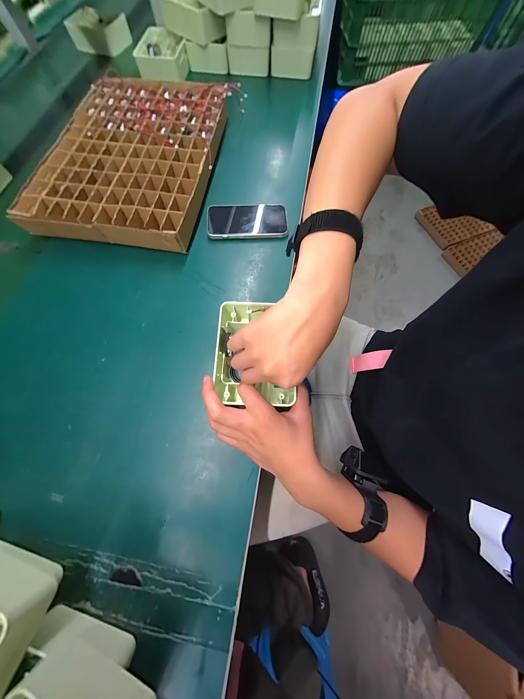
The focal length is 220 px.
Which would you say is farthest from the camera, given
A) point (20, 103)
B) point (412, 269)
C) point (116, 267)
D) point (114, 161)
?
point (412, 269)

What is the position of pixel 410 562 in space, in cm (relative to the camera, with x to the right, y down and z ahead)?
(18.1, 25.9, 27.2)

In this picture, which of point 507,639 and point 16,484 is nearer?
point 507,639

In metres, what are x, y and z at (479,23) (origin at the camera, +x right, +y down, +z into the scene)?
(1.048, -1.571, 1.076)

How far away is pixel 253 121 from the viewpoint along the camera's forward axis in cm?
49.2

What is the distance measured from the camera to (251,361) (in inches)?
8.74

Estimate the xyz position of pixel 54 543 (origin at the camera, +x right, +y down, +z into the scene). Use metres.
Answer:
(-0.240, 0.225, 0.259)

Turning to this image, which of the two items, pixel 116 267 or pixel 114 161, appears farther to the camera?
pixel 114 161

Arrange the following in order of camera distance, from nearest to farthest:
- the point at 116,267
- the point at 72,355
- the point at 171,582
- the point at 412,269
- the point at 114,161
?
the point at 171,582 < the point at 72,355 < the point at 116,267 < the point at 114,161 < the point at 412,269

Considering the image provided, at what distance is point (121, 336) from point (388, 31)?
1823 millimetres

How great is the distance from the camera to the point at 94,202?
0.37 m

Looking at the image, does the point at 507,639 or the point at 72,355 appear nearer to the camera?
the point at 507,639

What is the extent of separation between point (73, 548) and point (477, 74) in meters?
0.60

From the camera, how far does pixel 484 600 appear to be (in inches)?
8.09

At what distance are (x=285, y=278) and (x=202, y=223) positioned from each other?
0.19 m

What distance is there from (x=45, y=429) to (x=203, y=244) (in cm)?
36.7

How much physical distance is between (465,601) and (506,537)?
0.10m

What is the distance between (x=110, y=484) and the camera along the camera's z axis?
27.9 cm

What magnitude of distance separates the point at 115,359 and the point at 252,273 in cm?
25.6

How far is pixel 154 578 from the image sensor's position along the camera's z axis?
0.828ft

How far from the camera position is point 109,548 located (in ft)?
0.85

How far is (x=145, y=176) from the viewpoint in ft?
1.32

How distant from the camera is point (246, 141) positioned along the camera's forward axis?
0.46 meters
